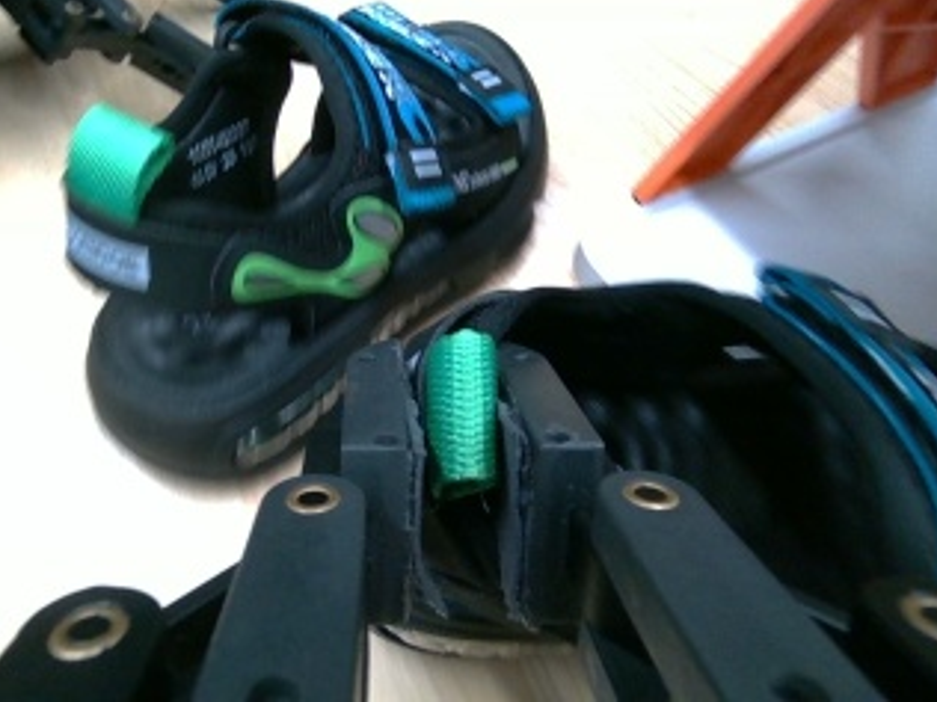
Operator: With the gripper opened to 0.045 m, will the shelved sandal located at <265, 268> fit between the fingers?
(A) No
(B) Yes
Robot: (A) No
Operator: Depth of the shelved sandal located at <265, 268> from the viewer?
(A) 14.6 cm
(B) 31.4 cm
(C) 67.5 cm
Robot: (A) 14.6 cm
